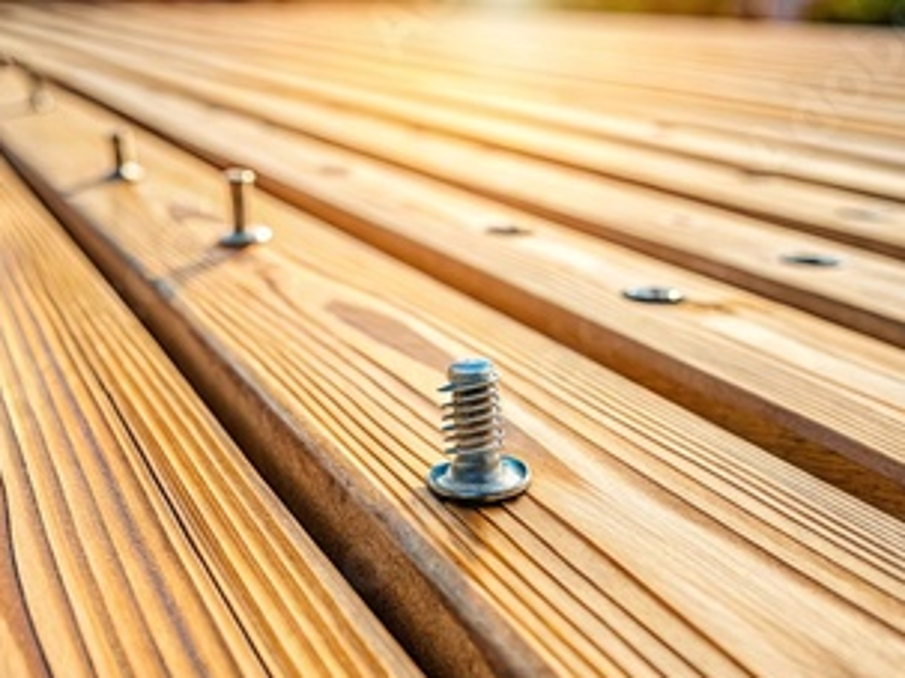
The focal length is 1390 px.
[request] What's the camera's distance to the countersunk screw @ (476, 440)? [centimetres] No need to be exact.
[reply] 27 cm
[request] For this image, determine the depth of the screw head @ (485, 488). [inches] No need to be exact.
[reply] 11 in
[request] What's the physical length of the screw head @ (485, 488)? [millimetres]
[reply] 20 mm
